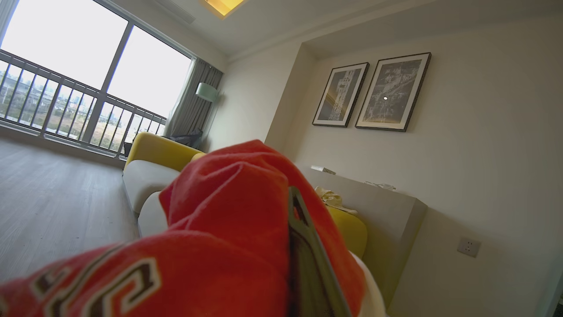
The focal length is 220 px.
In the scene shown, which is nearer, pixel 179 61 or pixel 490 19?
pixel 490 19

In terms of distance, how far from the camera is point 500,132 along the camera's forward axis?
3.715ft

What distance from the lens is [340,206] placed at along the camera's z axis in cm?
124.6

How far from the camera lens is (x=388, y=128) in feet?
5.208

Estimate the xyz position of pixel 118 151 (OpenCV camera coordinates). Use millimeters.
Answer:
(-2311, -93, 3080)

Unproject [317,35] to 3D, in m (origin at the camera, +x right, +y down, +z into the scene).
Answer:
(0.360, -1.215, 2.143)

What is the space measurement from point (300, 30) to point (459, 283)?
250.0 cm

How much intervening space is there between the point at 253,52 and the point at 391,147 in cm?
241.2

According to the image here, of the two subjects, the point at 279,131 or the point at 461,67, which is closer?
the point at 461,67

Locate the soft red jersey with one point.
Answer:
(228,202)

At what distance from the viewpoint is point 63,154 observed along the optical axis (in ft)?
8.533

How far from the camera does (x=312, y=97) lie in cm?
229.6

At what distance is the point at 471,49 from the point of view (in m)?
1.366

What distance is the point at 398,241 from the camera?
1040mm

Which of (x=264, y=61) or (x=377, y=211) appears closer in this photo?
(x=377, y=211)

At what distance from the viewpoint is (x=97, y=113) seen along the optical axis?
2871 millimetres

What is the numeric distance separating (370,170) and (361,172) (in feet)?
0.225

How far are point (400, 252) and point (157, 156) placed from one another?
97.05 inches
